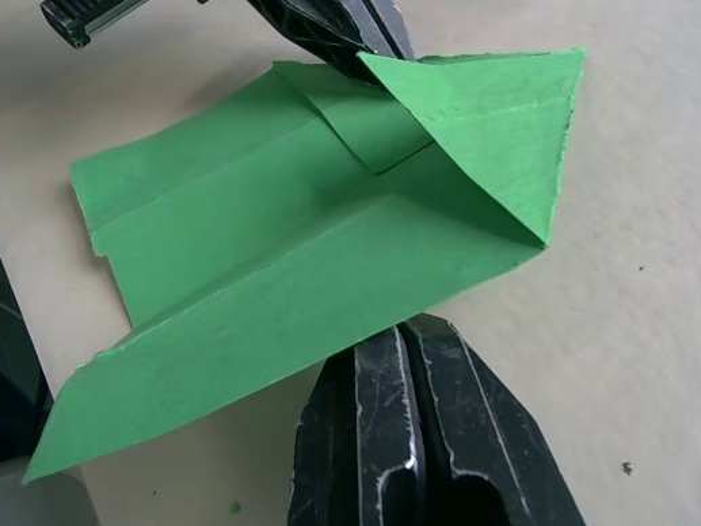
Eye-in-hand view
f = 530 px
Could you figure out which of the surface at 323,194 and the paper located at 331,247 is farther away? the surface at 323,194
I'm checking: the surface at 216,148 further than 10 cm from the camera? yes
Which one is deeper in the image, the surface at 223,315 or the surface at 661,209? the surface at 661,209
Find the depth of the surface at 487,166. 11.2 cm
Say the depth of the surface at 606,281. 11.5 cm
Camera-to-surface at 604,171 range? 12.8 cm
